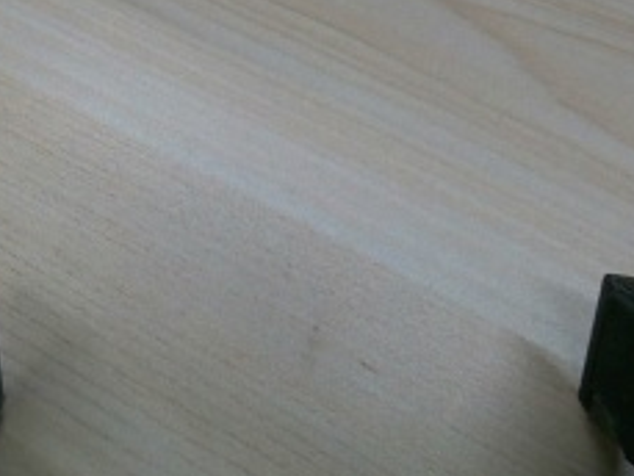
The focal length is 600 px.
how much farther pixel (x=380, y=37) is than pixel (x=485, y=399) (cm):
3.6
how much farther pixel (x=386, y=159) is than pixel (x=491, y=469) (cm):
2.6
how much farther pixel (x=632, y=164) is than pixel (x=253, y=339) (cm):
2.7
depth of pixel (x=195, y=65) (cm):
12.9
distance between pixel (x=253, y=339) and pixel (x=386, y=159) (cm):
4.6
